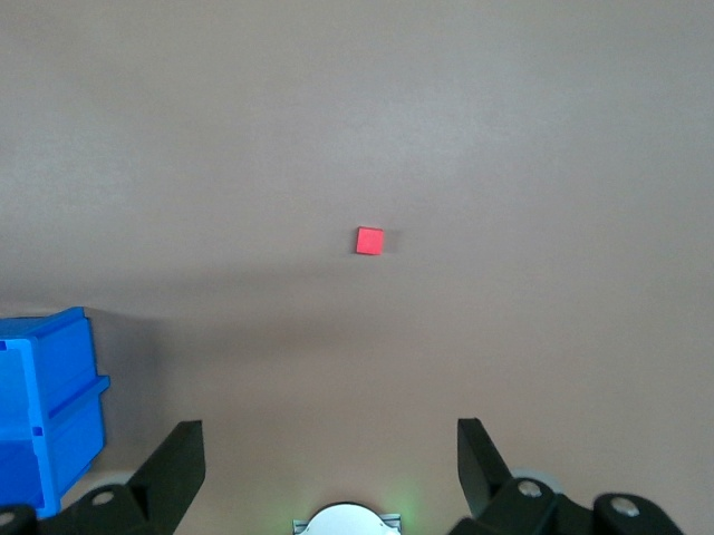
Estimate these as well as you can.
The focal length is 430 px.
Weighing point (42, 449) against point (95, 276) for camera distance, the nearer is point (42, 449).
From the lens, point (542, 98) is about 0.612 metres away.
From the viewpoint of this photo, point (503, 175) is 0.632 metres away.
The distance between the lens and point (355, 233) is 0.649 metres.
